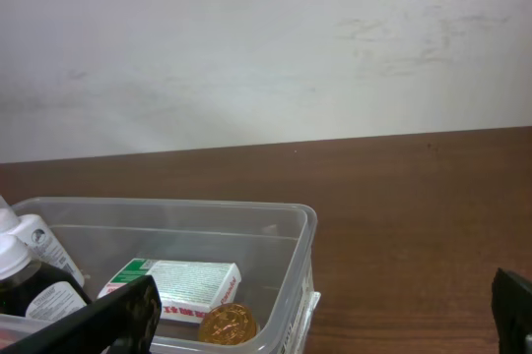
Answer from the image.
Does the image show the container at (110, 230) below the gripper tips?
No.
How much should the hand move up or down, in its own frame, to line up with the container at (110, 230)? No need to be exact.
It's 0.12 metres down in the gripper's frame.
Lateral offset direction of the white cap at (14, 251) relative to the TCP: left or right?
Left.
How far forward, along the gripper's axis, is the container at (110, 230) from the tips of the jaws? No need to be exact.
The container at (110, 230): 0.21 metres.
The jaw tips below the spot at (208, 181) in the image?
Yes.
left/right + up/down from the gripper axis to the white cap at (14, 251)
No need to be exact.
It's 0.23 metres left and 0.08 metres down in the gripper's frame.
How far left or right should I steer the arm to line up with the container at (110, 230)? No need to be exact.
Roughly 0.21 metres left for the container at (110, 230).
